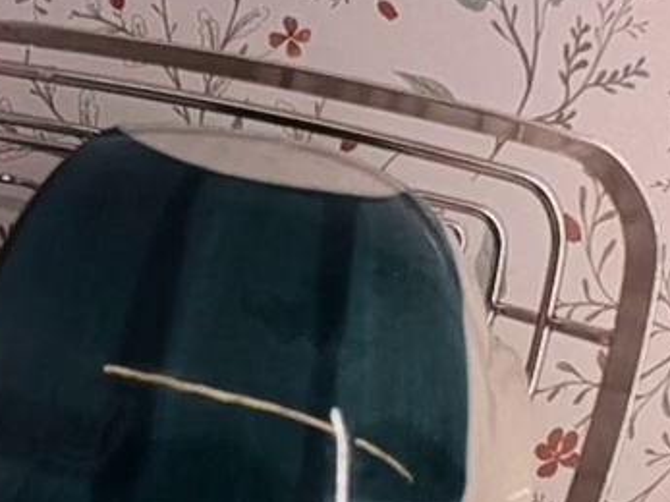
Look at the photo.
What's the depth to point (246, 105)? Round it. About 22 cm from the camera.
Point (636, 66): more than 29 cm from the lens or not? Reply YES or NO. NO
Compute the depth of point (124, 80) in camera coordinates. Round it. Depth: 22 cm.
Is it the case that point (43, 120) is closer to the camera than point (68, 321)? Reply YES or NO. NO
